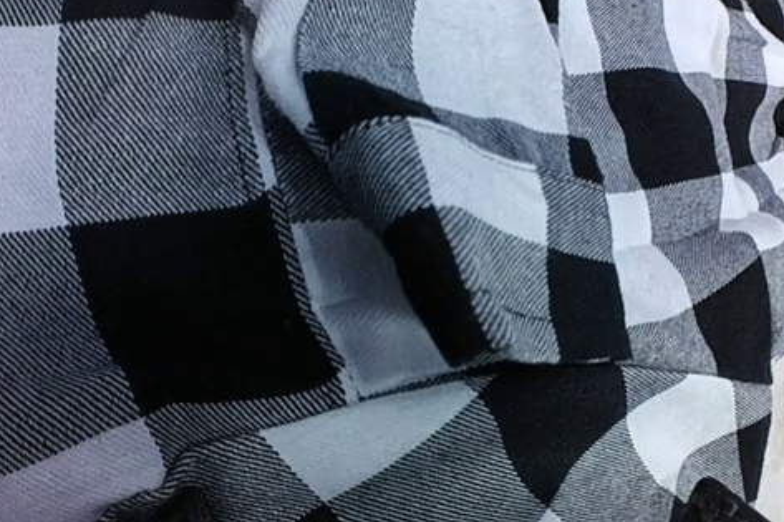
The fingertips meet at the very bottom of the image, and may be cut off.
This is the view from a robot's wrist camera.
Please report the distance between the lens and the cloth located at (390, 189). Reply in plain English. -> The cloth located at (390, 189) lies at roughly 9.0 cm from the camera.
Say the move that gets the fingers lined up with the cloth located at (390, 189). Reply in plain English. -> You point straight at the cloth located at (390, 189) after moving 0.9 cm left and 5.3 cm up.
